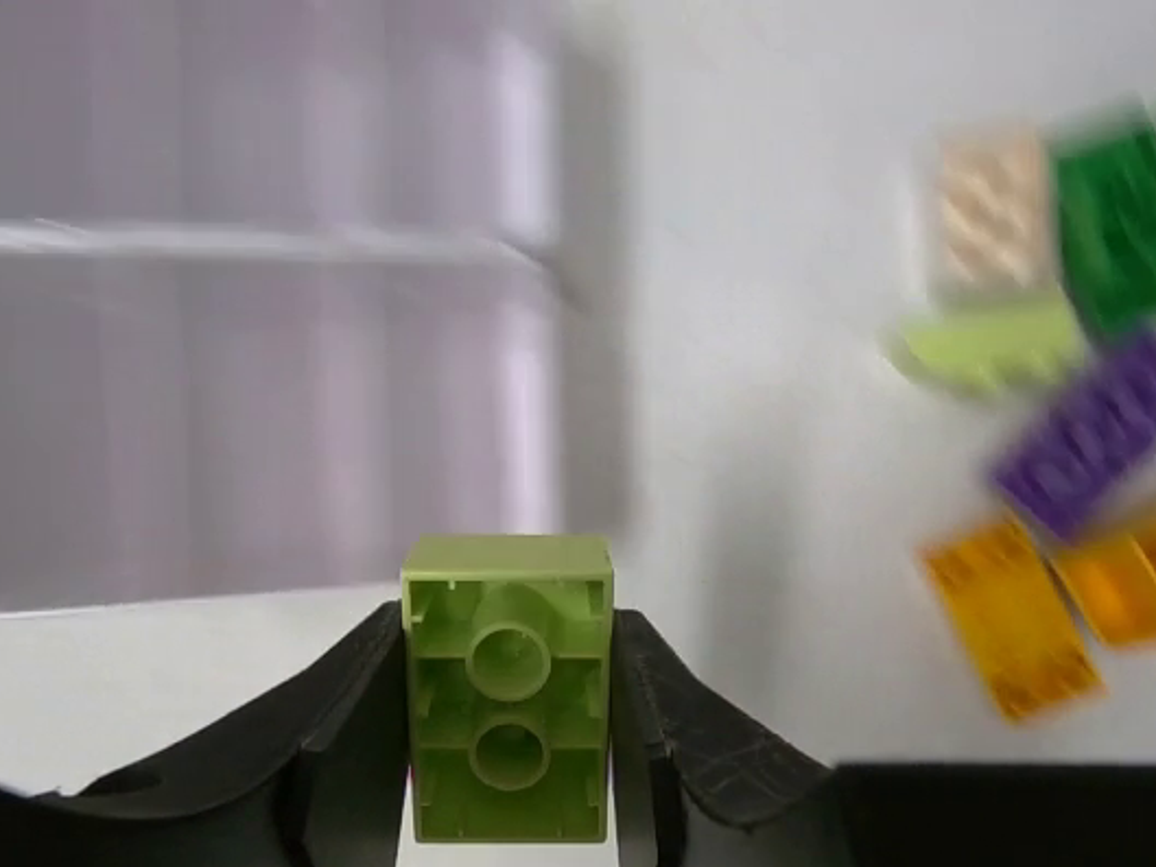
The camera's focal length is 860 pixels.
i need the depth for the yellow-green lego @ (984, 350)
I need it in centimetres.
Approximately 25.9 centimetres.

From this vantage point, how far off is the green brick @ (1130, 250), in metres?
0.248 metres from the camera.

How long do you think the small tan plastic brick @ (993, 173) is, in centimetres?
I'd put the small tan plastic brick @ (993, 173) at 5.1 centimetres.

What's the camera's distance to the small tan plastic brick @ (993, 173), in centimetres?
Roughly 26.6 centimetres.

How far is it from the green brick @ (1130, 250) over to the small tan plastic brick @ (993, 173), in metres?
roughly 0.046 metres

